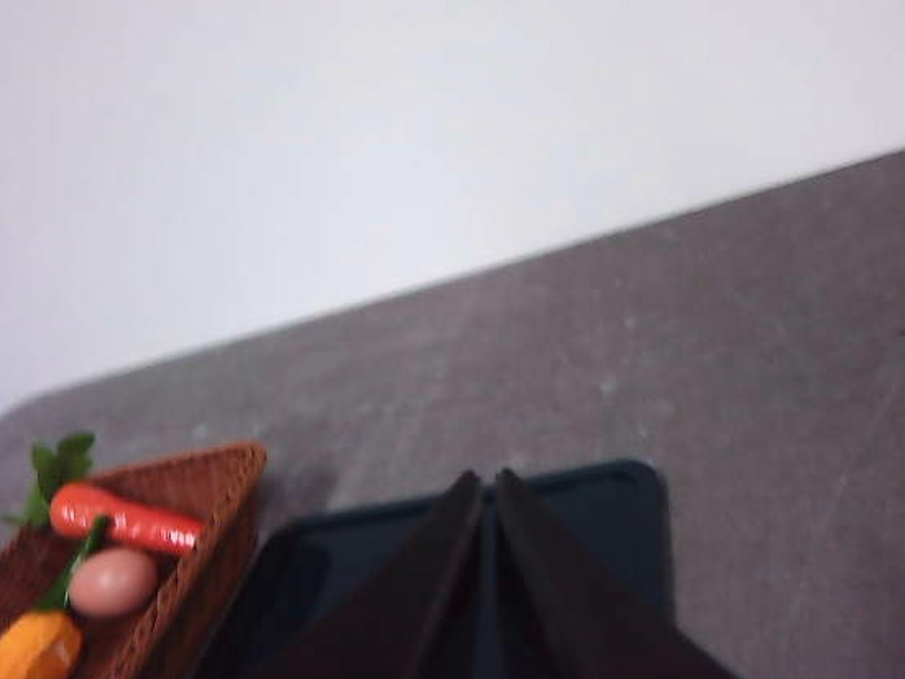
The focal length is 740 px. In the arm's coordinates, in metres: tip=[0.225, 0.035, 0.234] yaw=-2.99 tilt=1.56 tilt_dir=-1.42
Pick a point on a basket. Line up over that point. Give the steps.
Basket: at (194, 554)
Where the gripper would land: below the picture
Gap right in the picture ≈ -0.238 m
Gap up in the picture ≈ 0.246 m
Picture right, in the arm's axes = (cos(yaw), sin(yaw)) = (cos(-2.99), sin(-2.99)) = (-0.989, -0.151)
Picture up, in the arm's axes = (-sin(yaw), cos(yaw)) = (0.151, -0.989)
Move = gap right × picture right + gap up × picture up = -0.238 × (-0.989, -0.151) + 0.246 × (0.151, -0.989) = (0.273, -0.207) m
Target = tip + move = (0.225, 0.035) + (0.273, -0.207) = (0.498, -0.172) m
Distance to move = √(0.273² + (-0.207)²) = 0.343 m
Lined up to begin with (within 0.02 m)? 0.343 ≥ 0.02, so no
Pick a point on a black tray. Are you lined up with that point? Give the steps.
Black tray: at (605, 531)
Where the gripper would land: below the picture
Gap right in the picture ≈ -0.013 m
Gap up in the picture ≈ 0.234 m
Picture right, in the arm's axes = (cos(yaw), sin(yaw)) = (cos(-2.99), sin(-2.99)) = (-0.989, -0.151)
Picture up, in the arm's axes = (-sin(yaw), cos(yaw)) = (0.151, -0.989)
Move = gap right × picture right + gap up × picture up = -0.013 × (-0.989, -0.151) + 0.234 × (0.151, -0.989) = (0.048, -0.229) m
Target = tip + move = (0.225, 0.035) + (0.048, -0.229) = (0.273, -0.194) m
Distance to move = √(0.048² + (-0.229)²) = 0.234 m
Lined up (within 0.02 m)? 0.234 ≥ 0.02, so no
